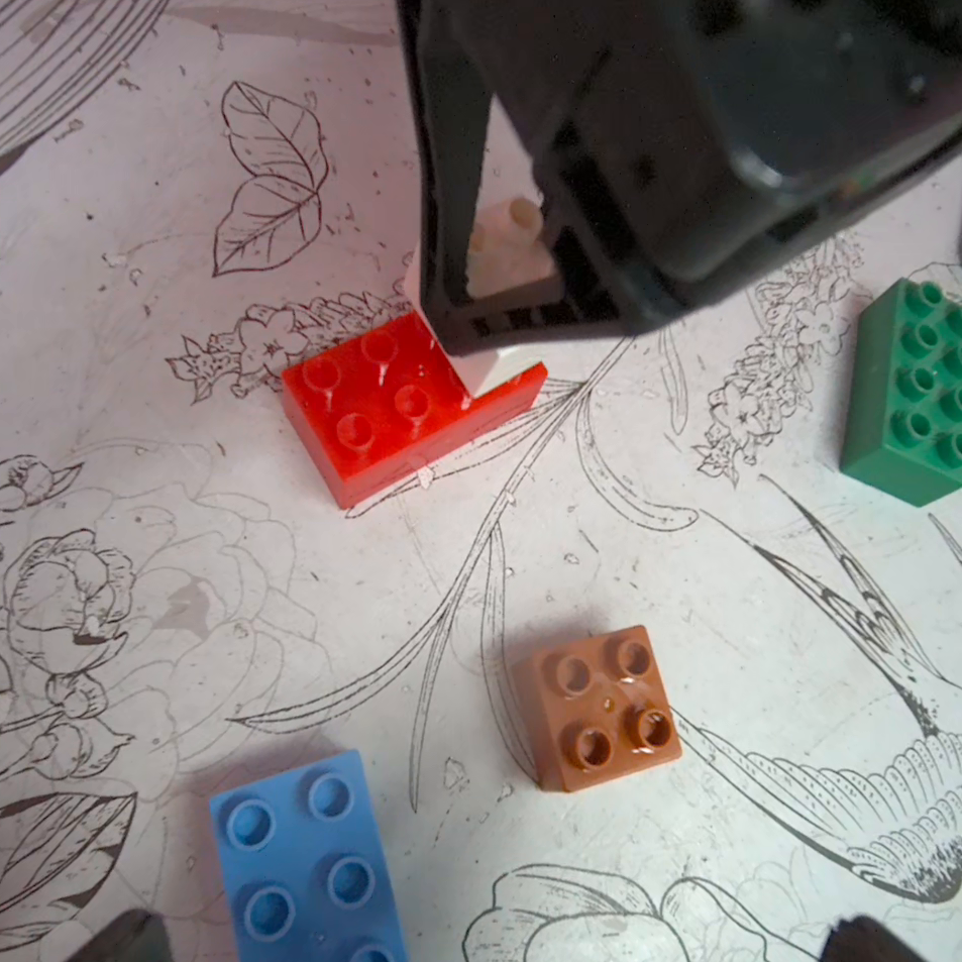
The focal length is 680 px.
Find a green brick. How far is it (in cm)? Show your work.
Pixel: (914, 376)
Edges: (903, 499), (930, 283)
Size in the image = √((930 − 903)² + (499 − 283)²) = 218 px
True size ≈ 7.1 cm
Depth = focal length × true size / size in the image = 680 × 7.1 / 218 = 22.1 cm
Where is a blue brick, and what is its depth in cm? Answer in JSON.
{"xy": [308, 885], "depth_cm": 14.2}
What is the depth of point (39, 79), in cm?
19.9
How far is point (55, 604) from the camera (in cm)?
16.4
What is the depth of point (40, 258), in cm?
18.5
